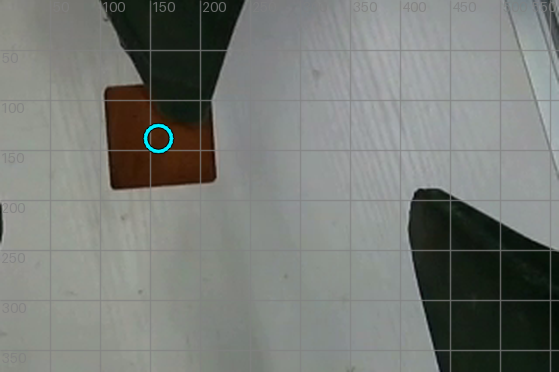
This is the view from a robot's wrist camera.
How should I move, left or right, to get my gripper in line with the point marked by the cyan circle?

Left

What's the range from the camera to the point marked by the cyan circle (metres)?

Approx. 0.201 metres

